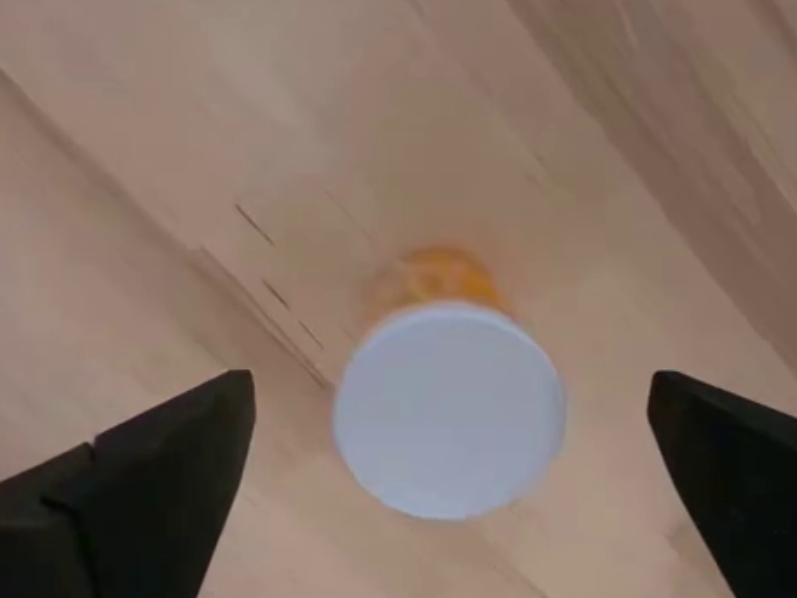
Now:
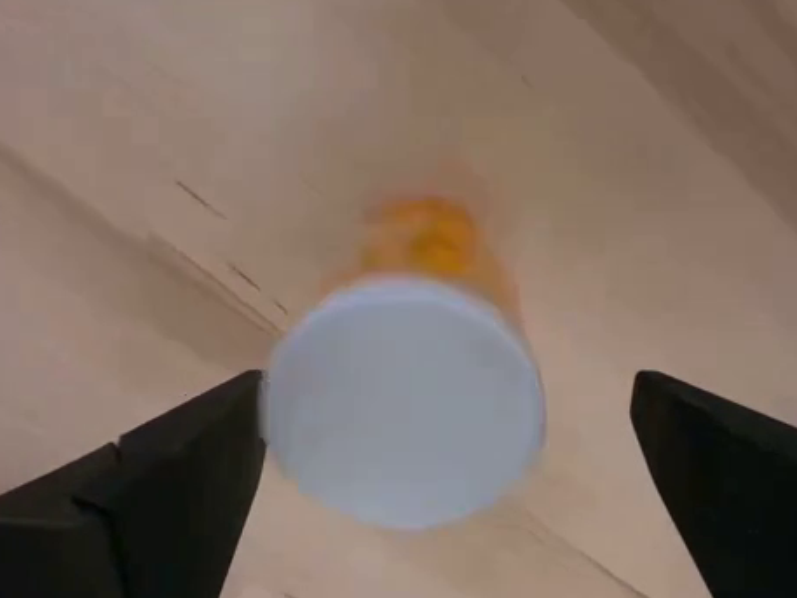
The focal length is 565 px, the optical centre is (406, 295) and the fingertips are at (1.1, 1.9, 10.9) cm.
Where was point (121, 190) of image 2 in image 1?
[180, 204]
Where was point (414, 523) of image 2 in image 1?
[444, 515]
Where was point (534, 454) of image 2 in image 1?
[550, 461]
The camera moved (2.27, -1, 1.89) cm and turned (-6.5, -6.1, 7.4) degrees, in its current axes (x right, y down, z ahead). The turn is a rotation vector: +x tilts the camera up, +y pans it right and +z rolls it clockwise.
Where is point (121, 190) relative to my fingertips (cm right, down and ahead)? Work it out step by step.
Match in image 1: (180, 204)
Lens distortion: small
With the camera's turn undone = (180, 204) rotated by (6.5, 6.1, -7.4) degrees = (229, 167)
Parallax in x = 229 - 121 = 108 px
Pixels from centre = 229 - 406 = -177 px
Depth = (focal length · move right - pixels from centre · move ahead) / parallax = (565 · 2.27 - (-177) · 1.89) / 108 = (1282.55 - (-334.53)) / 108 = 1617.08 / 108 = 15.0 cm
Right of the camera = (x - centre x) · depth / focal length = (121 - 406) · 15.0 / 565 = -7.6 cm
Down from the camera = (y - centre y) · depth / focal length = (190 - 295) · 15.0 / 565 = -2.8 cm
From the fingertips = (right, down, depth) - fingertips = (-7.6, -2.8, 15.0) - (1.1, 1.9, 10.9) = (-8.7, -4.7, 4.1) cm
Between the fingers? no
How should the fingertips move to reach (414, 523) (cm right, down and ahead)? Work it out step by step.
Match in image 1: (444, 515)
Lens distortion: small
With the camera's turn undone = (444, 515) rotated by (6.5, 6.1, -7.4) degrees = (526, 437)
Parallax in x = 526 - 414 = 112 px
Pixels from centre = 526 - 406 = 120 px
Depth = (focal length · move right - pixels from centre · move ahead) / parallax = (565 · 2.27 - 120 · 1.89) / 112 = (1282.55 - 226.8) / 112 = 1055.75 / 112 = 9.4 cm
Right of the camera = (x - centre x) · depth / focal length = (414 - 406) · 9.4 / 565 = 0.1 cm
Down from the camera = (y - centre y) · depth / focal length = (523 - 295) · 9.4 / 565 = 3.8 cm
From the fingertips = (right, down, depth) - fingertips = (0.1, 3.8, 9.4) - (1.1, 1.9, 10.9) = (-1.0, 1.9, -1.5) cm
Between the fingers? maybe
